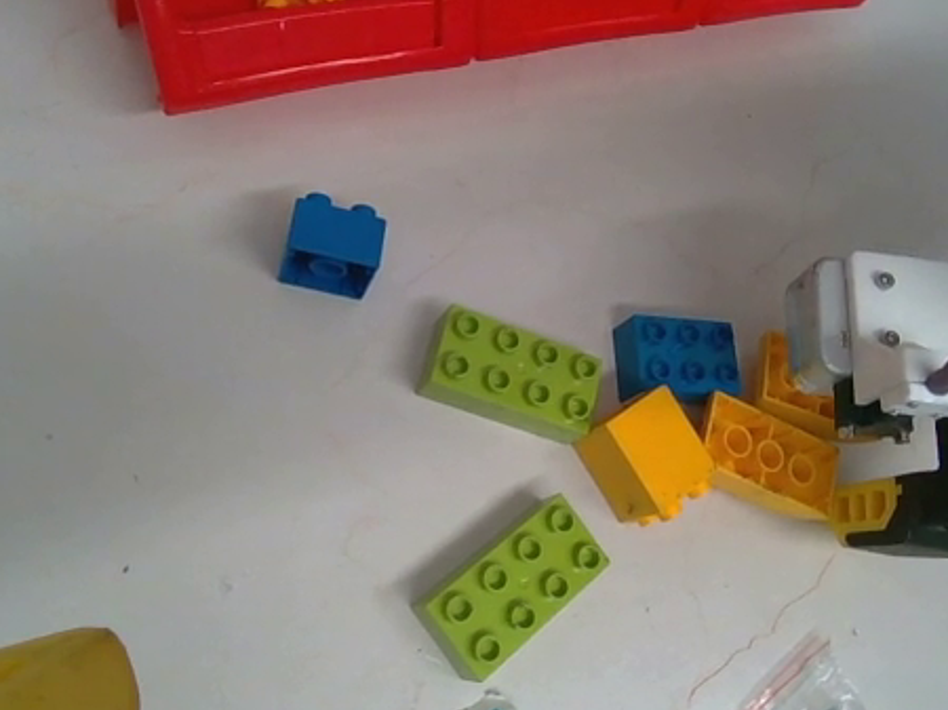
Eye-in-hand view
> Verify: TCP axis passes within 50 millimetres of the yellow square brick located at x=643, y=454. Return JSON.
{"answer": false}
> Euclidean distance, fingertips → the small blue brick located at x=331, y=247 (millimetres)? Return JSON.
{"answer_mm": 211}
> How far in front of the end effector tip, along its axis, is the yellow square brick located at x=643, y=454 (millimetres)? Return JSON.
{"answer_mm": 189}
